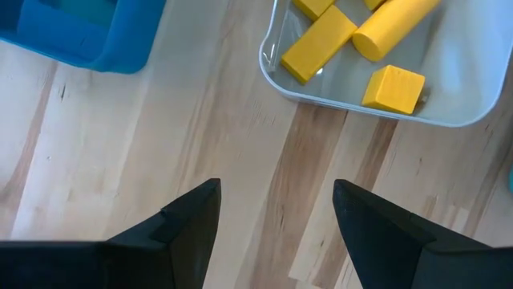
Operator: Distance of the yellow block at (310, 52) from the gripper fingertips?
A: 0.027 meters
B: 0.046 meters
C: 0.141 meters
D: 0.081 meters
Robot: C
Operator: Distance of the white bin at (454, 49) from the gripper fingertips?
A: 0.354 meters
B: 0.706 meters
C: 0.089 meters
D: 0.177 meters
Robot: D
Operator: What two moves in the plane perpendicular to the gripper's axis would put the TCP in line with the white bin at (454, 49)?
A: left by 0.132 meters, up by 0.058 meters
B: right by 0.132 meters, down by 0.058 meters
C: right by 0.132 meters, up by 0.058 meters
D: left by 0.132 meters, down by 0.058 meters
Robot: C
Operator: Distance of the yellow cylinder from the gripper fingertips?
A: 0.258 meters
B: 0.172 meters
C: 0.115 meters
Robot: B
